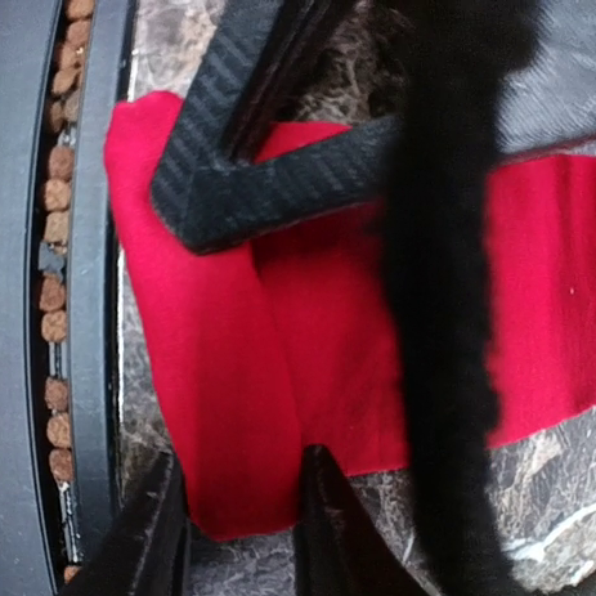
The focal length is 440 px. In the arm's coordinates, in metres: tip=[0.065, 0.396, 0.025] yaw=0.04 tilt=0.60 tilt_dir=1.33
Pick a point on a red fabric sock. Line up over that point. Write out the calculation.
Red fabric sock: pixel (270, 337)
Spot straight below the gripper: (242, 467)
Error right in the image ~ 0.006 m
Error up in the image ~ 0.025 m
Image right, in the arm's axes = (cos(yaw), sin(yaw)) = (cos(0.04), sin(0.04)) = (0.999, 0.040)
Image up, in the arm's axes = (-sin(yaw), cos(yaw)) = (-0.040, 0.999)
Move = error right * image right + error up * image up = 0.006 * (0.999, 0.040) + 0.025 * (-0.040, 0.999) = (0.005, 0.025) m
Goal = tip + move = (0.065, 0.396) + (0.005, 0.025) = (0.070, 0.421) m
Distance to move = sqrt(0.005**2 + 0.025**2) = 0.025 m
Lined up to begin with (within 0.02 m)? 0.025 >= 0.02, so no
